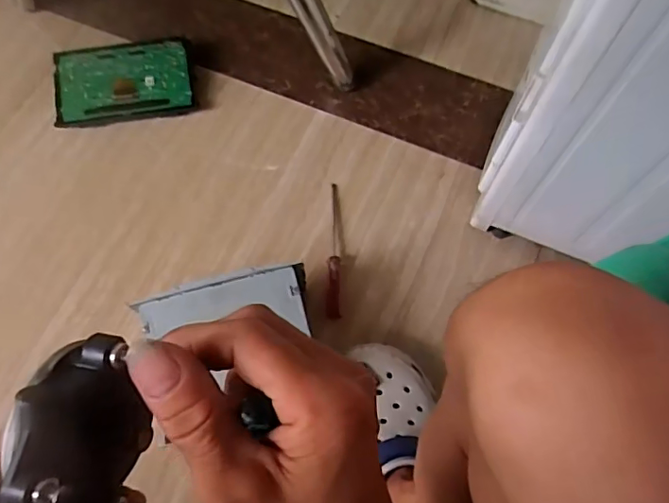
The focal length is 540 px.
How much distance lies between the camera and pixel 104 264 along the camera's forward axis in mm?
710

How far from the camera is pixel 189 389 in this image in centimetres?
18.3

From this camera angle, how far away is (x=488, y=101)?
0.778 metres

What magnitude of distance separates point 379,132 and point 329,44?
135mm

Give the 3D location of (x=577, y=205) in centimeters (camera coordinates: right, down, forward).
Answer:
(26.7, -5.0, 58.6)

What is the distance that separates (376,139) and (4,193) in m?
0.539

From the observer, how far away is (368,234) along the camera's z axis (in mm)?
714

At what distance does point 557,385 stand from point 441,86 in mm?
653

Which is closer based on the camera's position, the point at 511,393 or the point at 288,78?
the point at 511,393

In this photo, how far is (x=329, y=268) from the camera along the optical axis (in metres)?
0.686

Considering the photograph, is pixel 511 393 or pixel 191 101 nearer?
pixel 511 393

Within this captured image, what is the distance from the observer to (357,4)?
0.839m

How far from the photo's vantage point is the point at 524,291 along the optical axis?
0.225 meters

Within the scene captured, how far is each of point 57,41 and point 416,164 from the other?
1.982 ft

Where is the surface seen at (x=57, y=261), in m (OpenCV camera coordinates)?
(-0.373, 0.013, 0.720)

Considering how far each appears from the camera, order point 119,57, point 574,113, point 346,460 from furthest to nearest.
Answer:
point 119,57, point 574,113, point 346,460

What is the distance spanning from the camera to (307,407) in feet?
0.613

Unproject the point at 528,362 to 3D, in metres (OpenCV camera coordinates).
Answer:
(0.072, 0.041, 0.200)

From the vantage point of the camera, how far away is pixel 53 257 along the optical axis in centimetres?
72.3

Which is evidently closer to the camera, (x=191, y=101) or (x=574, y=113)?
(x=574, y=113)

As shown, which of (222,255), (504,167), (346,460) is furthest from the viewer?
(222,255)

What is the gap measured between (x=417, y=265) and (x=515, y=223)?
0.134 metres

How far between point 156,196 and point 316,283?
260 millimetres
